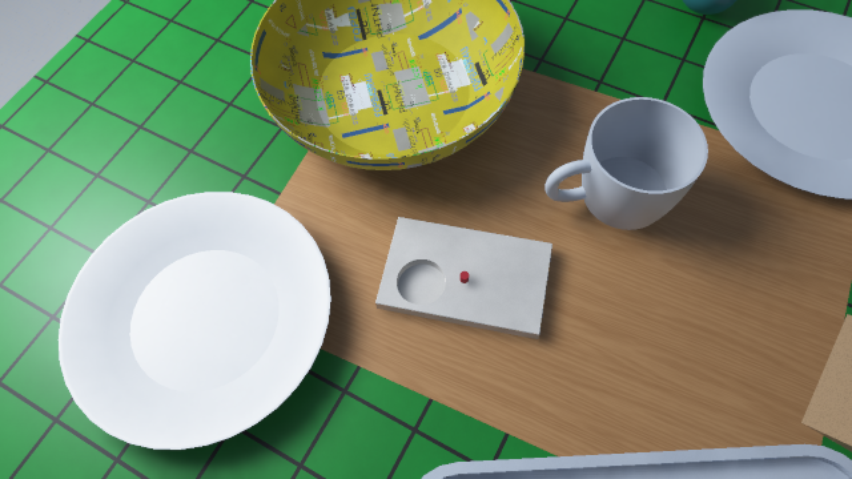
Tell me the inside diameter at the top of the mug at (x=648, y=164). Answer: approximately 8.1 cm
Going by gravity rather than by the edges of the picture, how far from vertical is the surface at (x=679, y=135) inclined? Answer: approximately 3 degrees
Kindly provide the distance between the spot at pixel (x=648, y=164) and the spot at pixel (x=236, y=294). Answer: approximately 35.5 cm
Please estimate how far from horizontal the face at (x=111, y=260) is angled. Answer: approximately 29 degrees
